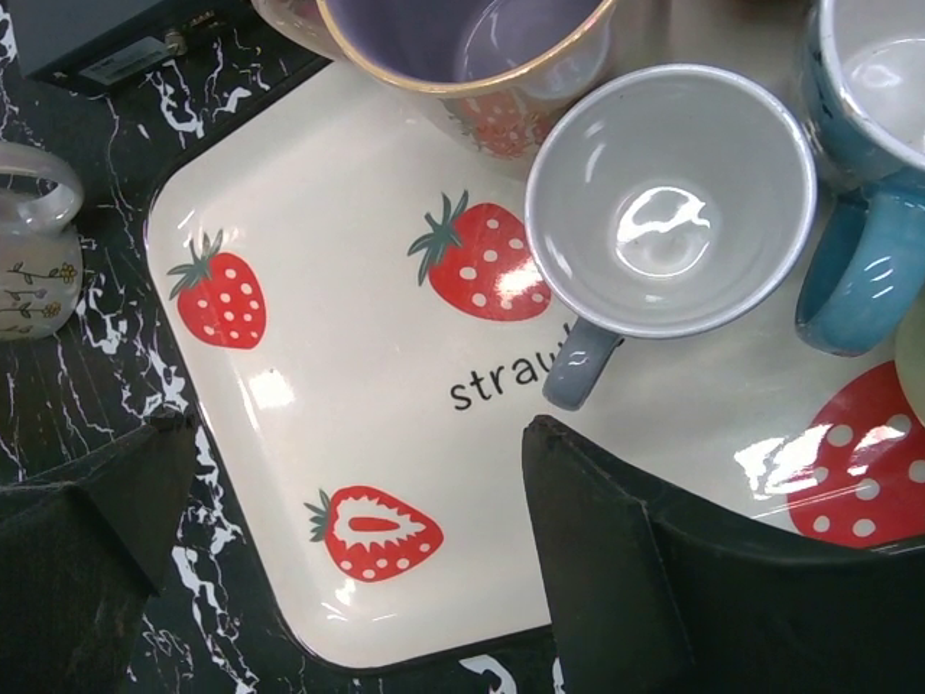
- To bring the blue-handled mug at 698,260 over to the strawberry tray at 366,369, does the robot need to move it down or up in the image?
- Down
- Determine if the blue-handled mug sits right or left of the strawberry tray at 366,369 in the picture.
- Right
